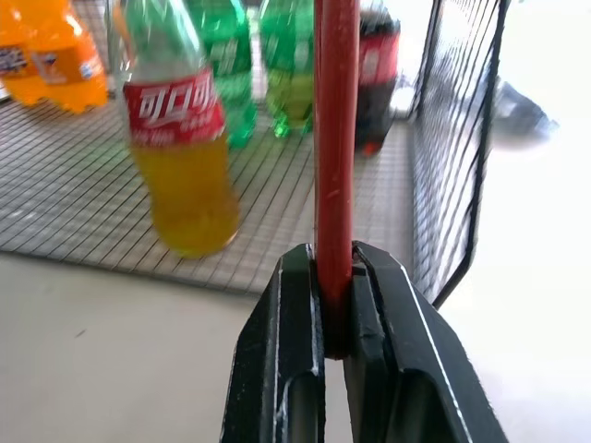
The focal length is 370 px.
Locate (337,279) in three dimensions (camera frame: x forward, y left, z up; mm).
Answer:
(73, -10, -12)

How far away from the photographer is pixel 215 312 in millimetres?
206

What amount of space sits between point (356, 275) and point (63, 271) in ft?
0.742

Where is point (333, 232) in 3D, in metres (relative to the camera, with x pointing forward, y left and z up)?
(0.072, -0.009, -0.002)

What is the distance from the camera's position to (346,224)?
0.236ft

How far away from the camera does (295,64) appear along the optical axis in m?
0.303

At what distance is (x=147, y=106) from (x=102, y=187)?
143 millimetres

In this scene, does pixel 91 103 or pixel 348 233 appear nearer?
pixel 348 233

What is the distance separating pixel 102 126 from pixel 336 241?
38.5 cm

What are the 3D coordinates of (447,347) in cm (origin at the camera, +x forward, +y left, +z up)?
(6.2, -2.7, -2.2)

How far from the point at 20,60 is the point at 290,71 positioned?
0.307 meters

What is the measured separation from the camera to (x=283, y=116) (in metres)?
0.343

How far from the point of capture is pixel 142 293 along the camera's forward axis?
219mm

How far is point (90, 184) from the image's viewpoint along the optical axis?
0.996ft

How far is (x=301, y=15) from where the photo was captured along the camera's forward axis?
0.284 metres

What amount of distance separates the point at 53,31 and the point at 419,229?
38.6cm

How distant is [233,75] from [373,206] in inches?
6.08

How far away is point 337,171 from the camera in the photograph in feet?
0.231

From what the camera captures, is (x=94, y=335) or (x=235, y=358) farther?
(x=94, y=335)

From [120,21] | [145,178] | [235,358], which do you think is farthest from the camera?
[145,178]

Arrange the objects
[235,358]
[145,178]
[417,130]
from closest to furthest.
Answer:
[235,358] < [145,178] < [417,130]

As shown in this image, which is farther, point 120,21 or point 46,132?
point 46,132

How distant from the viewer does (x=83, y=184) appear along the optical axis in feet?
1.000
